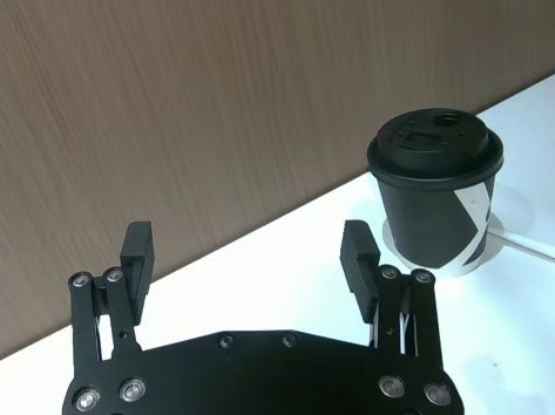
### How wide do my fingers need to spread to hold the small black paper cup, in centimeters? Reply in plain English.
The real-world width of the small black paper cup is close to 7.2 centimetres.

### Please tell me how long the small black paper cup is. In centimeters, please. Reply in plain English.
The estimate for the length of the small black paper cup is 11.7 centimetres.

### Tell me the distance from the camera to the small black paper cup. In centimeters, please. Reply in plain English.
From where the picture was taken, the small black paper cup is about 29.4 centimetres away.

